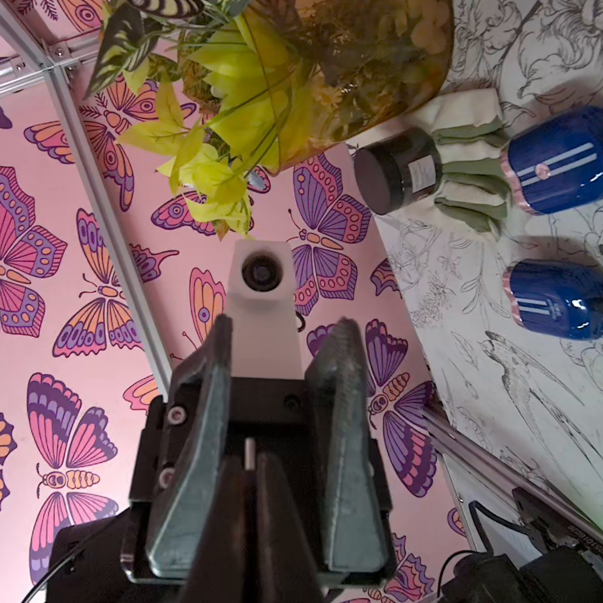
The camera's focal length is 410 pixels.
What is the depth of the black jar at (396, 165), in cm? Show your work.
Physical span ≈ 6.3 cm
Edge pixels: (386, 140), (411, 202)
Span in the image = √((411 - 386)² + (202 - 140)²) = 67 px
Depth = focal length × physical span / span in the image = 410 × 6.3 / 67 = 38.6 cm
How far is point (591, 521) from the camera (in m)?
0.390
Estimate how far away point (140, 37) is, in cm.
25.6
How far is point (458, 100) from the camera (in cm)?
34.3
